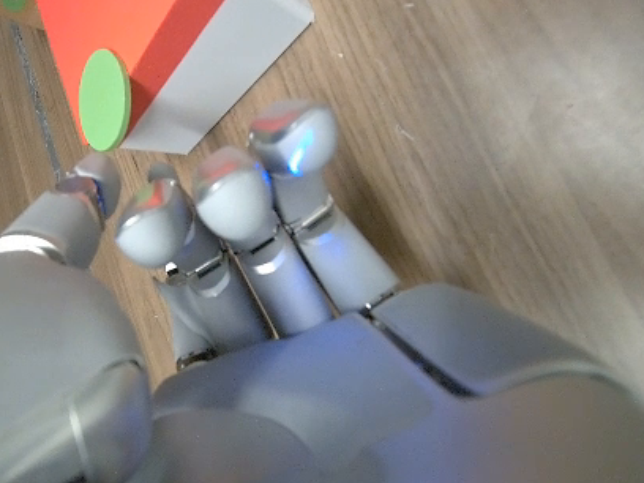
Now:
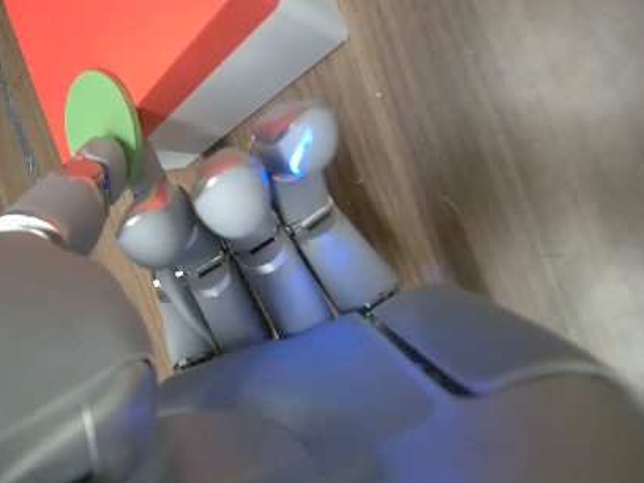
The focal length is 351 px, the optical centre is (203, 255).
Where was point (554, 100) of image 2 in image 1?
[483, 36]
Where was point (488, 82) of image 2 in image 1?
[429, 32]
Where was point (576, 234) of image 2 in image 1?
[518, 148]
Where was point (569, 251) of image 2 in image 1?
[513, 165]
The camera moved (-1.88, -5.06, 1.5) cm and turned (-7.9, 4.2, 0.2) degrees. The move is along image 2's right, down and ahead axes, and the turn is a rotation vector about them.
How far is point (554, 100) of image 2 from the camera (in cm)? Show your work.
Match in image 1: (483, 36)
Lens distortion: small, but non-square pixels can throw off triangulation
Depth by eye ≈ 11.9 cm
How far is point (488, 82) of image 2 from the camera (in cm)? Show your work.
Match in image 1: (429, 32)
Lens distortion: small, but non-square pixels can throw off triangulation
Depth by eye ≈ 12.9 cm
